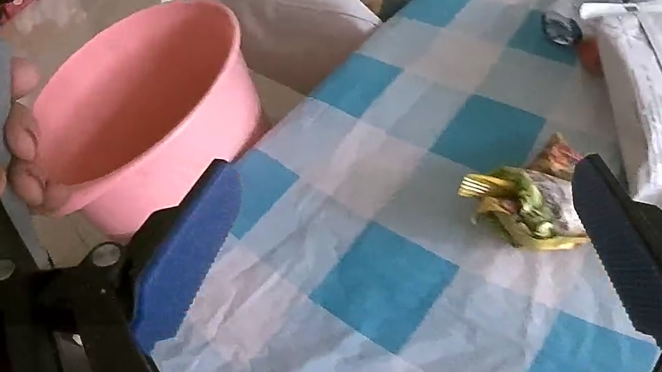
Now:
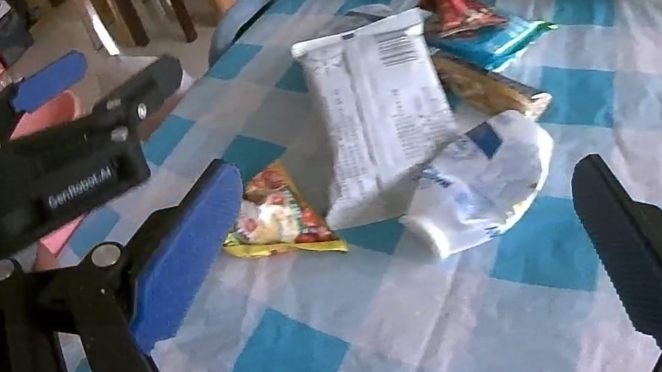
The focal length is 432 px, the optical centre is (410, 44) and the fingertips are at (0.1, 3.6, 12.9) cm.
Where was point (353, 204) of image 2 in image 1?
[656, 191]
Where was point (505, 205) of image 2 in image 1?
out of view
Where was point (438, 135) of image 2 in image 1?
out of view
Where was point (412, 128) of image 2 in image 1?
out of view
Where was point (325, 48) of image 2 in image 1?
[618, 16]
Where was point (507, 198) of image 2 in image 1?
out of view
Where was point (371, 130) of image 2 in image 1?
out of view
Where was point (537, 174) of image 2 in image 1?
out of view
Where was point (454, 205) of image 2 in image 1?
out of view
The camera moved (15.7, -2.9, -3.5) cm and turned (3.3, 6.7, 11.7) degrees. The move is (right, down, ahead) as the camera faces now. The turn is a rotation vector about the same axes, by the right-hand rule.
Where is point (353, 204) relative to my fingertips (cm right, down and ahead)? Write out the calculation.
Match in image 1: (656, 191)
Lens distortion: too large to triangulate
Depth ≈ 24.1 cm
Right of the camera ≈ -3.4 cm
Down from the camera ≈ 9.4 cm
From the fingertips = (right, down, depth) − fingertips = (-3.4, 9.4, 24.1) − (0.1, 3.6, 12.9) = (-3.5, 5.8, 11.2) cm
Between the fingers? no
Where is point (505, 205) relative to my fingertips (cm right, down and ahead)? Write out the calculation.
Match in image 1: out of view, so can't triangulate
Depth ≈ 21.8 cm
Right of the camera ≈ 5.2 cm
Down from the camera ≈ 8.7 cm
From the fingertips = (right, down, depth) − fingertips = (5.2, 8.7, 21.8) − (0.1, 3.6, 12.9) = (5.1, 5.1, 8.9) cm
Between the fingers? no
